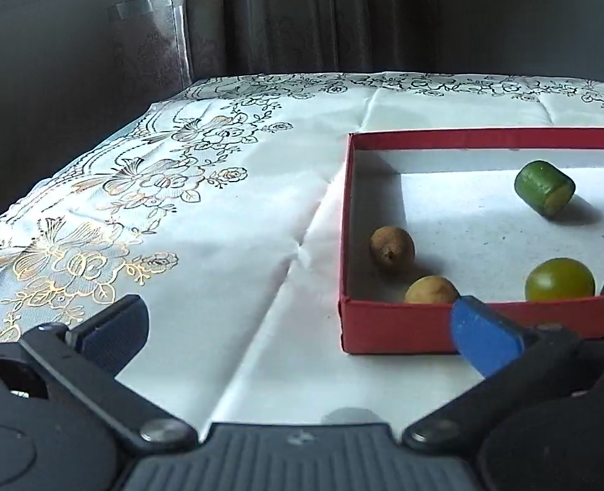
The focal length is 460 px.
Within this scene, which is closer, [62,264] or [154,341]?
[154,341]

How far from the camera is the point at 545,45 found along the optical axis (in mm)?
1019

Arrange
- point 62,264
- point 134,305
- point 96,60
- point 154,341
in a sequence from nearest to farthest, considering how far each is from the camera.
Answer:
point 134,305, point 154,341, point 62,264, point 96,60

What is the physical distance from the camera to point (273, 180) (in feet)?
1.187

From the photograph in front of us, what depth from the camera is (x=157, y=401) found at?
19.4cm

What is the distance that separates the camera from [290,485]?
0.054m

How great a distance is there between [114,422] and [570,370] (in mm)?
89

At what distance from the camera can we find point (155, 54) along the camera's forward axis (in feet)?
2.242

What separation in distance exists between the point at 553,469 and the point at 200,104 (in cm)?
56.2

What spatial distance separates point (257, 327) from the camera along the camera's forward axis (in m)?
0.232

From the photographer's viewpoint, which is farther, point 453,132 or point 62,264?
point 453,132

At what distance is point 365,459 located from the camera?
0.195ft

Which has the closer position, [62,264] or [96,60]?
[62,264]

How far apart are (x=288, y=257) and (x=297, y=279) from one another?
0.021m

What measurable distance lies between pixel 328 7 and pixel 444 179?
0.670 metres

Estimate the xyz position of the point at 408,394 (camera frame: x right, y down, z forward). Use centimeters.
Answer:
(4.5, 6.5, 18.8)

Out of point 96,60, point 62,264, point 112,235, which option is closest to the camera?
point 62,264

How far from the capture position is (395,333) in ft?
0.642

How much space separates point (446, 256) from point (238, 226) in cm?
14.0

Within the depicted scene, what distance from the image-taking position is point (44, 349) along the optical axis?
0.282 feet

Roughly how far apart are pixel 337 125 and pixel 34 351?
411mm

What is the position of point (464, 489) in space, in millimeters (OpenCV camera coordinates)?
(21, 33, 52)

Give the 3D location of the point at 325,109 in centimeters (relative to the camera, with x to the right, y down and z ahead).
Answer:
(2.6, -14.9, 49.3)
